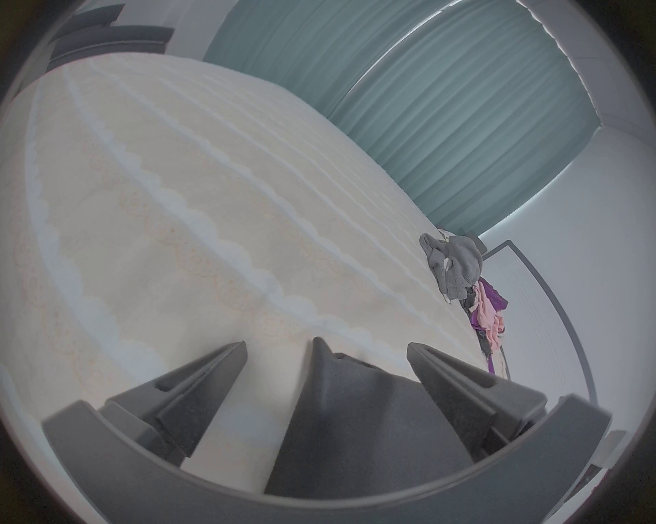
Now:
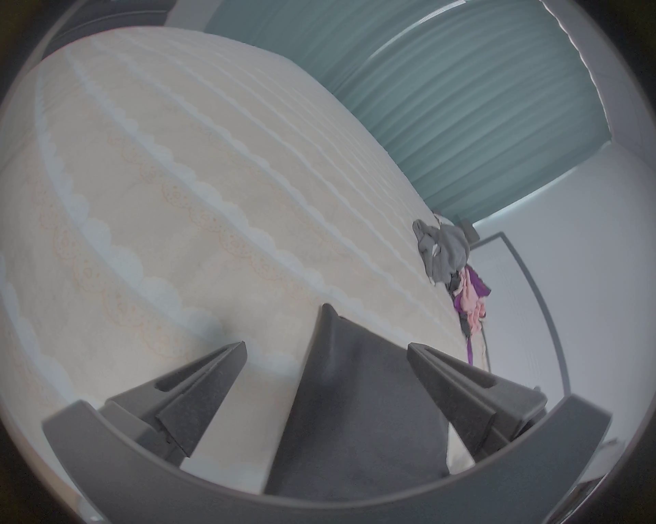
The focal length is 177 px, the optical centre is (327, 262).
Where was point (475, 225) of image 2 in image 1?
[481, 237]
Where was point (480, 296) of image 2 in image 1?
[497, 310]
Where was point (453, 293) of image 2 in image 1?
[469, 309]
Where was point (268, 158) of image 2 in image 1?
[251, 167]
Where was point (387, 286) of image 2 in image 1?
[399, 308]
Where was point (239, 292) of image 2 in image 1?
[194, 324]
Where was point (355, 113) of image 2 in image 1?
[351, 136]
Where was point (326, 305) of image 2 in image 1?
[317, 340]
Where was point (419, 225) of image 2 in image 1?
[426, 239]
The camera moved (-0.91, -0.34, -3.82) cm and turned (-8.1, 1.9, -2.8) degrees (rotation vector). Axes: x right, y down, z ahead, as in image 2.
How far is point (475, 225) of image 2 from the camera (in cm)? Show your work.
In image 1: (481, 237)
Lens distortion: too large to triangulate
Estimated depth ≈ 138.5 cm
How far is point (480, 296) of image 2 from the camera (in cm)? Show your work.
In image 1: (497, 310)
Lens distortion: too large to triangulate
Estimated depth ≈ 51.1 cm
